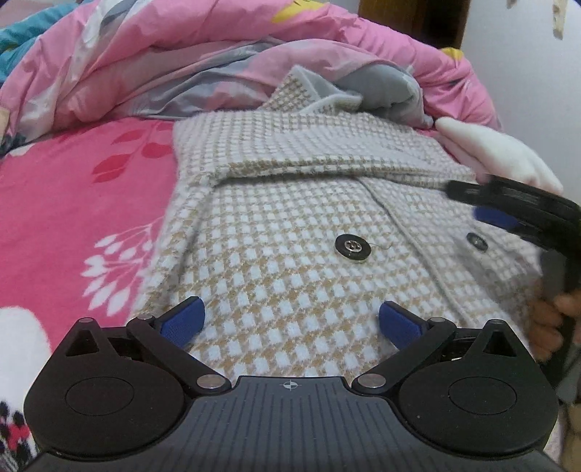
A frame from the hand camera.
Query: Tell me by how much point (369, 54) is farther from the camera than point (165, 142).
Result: around 80 mm
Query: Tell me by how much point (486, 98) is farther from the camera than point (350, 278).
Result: around 405 mm
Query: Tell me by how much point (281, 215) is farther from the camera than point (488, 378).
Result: around 162 mm
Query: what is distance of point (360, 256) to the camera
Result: around 187 mm
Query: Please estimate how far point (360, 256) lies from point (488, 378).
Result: around 138 mm
